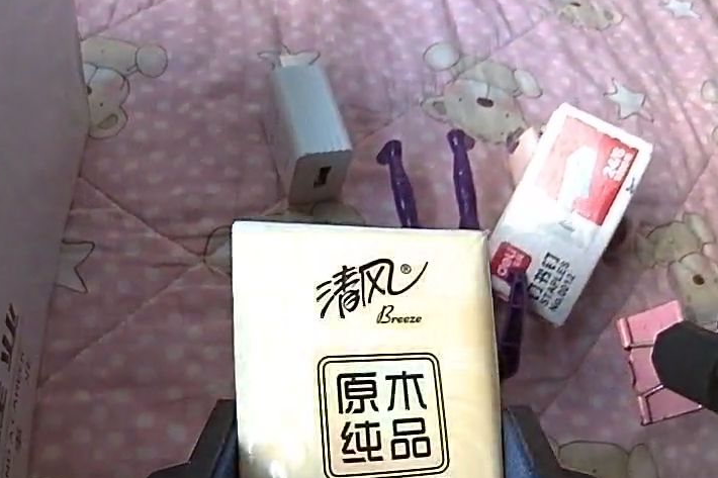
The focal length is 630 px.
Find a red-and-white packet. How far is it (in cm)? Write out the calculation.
Position in the image: (566, 208)
Opposite edges: (528, 282), (607, 125)
Apparent size = sqrt((607 - 528)**2 + (282 - 125)**2) = 176 px
Actual size ~ 6.0 cm
Distance from the camera = focal length * actual size / apparent size = 630 * 6.0 / 176 = 21.5 cm
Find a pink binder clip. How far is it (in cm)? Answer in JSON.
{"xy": [656, 404], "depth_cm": 16.4}
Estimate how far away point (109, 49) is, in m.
0.243
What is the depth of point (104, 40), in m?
0.244
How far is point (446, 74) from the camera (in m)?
0.277
